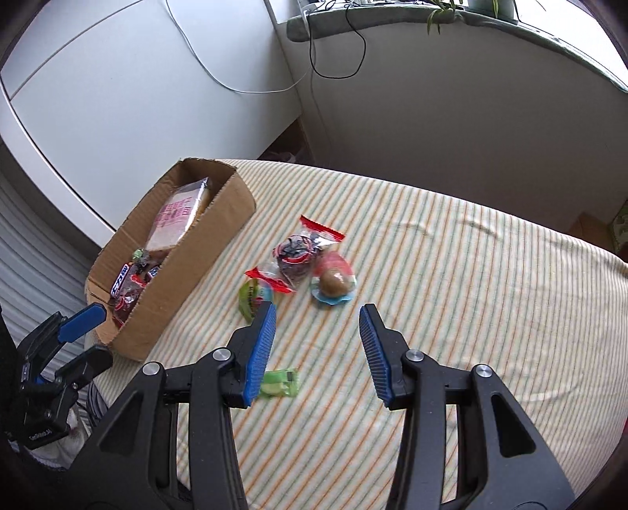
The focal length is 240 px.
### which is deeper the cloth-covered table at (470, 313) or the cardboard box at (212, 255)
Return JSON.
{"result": "cardboard box"}

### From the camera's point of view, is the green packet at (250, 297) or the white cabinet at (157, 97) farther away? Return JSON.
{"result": "white cabinet"}

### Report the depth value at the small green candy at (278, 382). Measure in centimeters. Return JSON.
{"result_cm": 17.9}

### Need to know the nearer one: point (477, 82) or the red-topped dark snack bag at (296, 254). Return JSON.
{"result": "red-topped dark snack bag at (296, 254)"}

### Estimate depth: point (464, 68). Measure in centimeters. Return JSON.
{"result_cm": 33.8}

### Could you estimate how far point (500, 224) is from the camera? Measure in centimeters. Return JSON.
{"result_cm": 20.2}

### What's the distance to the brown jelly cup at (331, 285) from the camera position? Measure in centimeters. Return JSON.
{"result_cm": 20.5}

